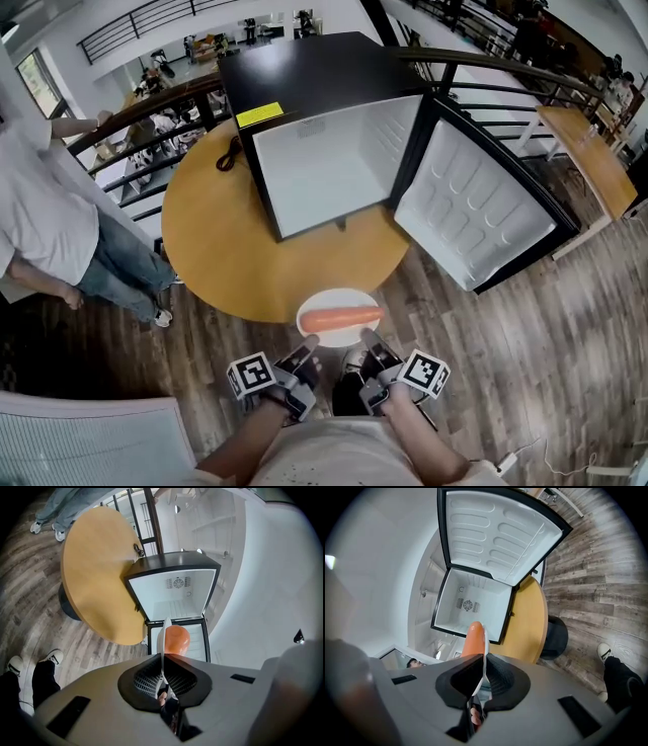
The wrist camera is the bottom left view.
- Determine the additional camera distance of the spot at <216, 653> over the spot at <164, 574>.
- 293.0 cm
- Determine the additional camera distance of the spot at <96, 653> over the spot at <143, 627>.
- 16.5 cm
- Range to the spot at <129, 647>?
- 156.9 cm
